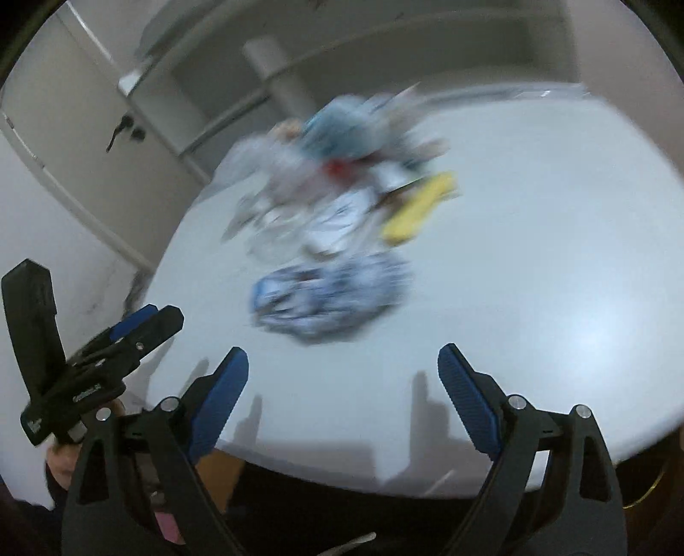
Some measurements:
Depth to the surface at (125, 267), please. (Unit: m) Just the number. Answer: 1.099
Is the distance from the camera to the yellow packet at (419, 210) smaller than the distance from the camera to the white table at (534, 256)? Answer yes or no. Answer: No.
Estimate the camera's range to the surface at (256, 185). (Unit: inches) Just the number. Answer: 15.5
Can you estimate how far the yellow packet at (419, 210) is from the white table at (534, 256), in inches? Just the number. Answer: 3.9
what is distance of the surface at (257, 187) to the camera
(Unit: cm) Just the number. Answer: 38.7
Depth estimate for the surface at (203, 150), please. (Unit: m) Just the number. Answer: 0.448
